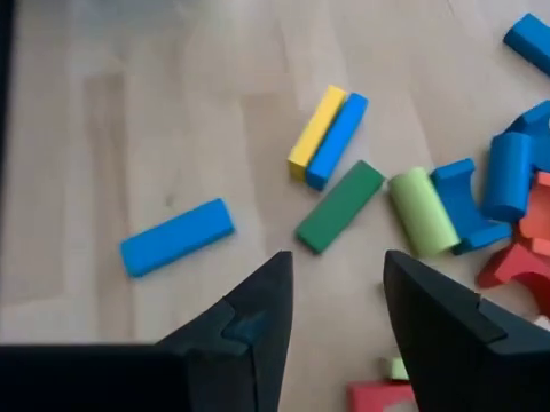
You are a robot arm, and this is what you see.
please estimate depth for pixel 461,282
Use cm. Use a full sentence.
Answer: In camera coordinates, pixel 461,282 has a depth of 25.1 centimeters.
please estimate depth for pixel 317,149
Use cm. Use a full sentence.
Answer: In camera coordinates, pixel 317,149 has a depth of 27.1 centimeters.
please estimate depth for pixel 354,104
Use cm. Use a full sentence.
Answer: In camera coordinates, pixel 354,104 has a depth of 27.4 centimeters.
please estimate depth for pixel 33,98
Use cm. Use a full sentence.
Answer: In camera coordinates, pixel 33,98 has a depth of 32.3 centimeters.
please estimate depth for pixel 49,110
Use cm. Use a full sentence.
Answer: In camera coordinates, pixel 49,110 has a depth of 31.8 centimeters.
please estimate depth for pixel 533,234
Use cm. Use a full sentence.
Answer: In camera coordinates, pixel 533,234 has a depth of 24.3 centimeters.
